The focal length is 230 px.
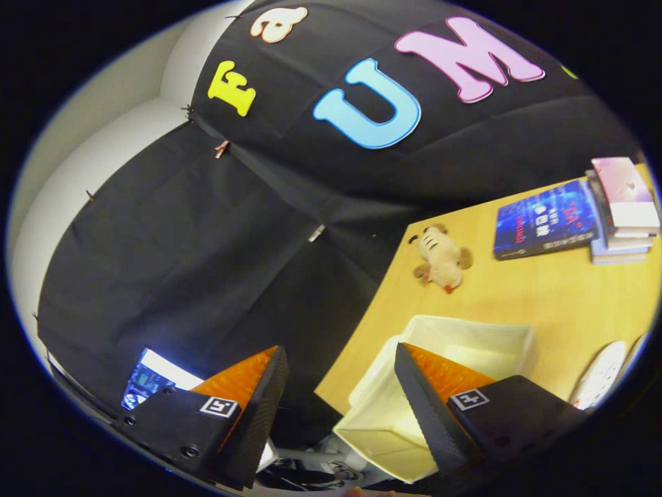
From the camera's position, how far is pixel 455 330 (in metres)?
0.29

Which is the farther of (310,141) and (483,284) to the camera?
(310,141)

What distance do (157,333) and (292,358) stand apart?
0.68m

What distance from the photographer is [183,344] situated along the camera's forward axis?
78.6 centimetres

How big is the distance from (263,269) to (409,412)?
0.89 m

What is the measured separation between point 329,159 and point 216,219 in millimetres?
618

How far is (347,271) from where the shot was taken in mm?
1154

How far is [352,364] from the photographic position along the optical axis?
22.93 inches

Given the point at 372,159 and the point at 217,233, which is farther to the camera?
the point at 217,233

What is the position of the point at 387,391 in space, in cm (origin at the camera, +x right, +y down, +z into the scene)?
(9.0, 26.4, 28.9)

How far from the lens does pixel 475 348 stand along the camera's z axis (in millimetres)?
322

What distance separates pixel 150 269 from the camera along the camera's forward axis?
80.6 centimetres

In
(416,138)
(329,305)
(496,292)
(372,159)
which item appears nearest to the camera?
(496,292)

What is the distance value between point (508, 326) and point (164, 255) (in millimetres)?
1197

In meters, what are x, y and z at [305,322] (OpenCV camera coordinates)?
(-0.127, 0.403, 1.031)

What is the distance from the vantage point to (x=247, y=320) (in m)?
0.94

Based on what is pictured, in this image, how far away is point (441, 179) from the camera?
2.195 feet
